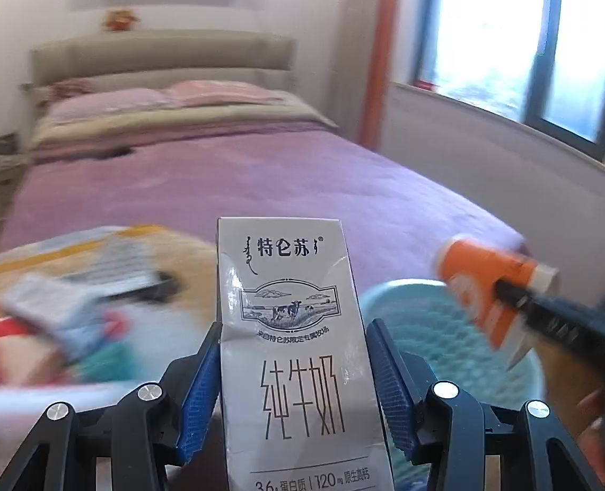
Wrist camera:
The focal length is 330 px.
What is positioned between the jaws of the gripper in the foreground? A white carton with printed text
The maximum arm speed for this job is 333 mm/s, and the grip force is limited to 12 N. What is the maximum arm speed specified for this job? 333 mm/s
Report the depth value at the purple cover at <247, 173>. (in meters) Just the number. 1.16
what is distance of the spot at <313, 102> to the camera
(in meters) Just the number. 2.59
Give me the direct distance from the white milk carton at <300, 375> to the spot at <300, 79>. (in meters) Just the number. 2.73
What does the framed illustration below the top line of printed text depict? A cow in a pasture
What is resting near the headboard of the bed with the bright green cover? The bed cover is purple, not green; pillows rest there.
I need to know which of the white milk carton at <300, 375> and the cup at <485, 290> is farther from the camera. cup
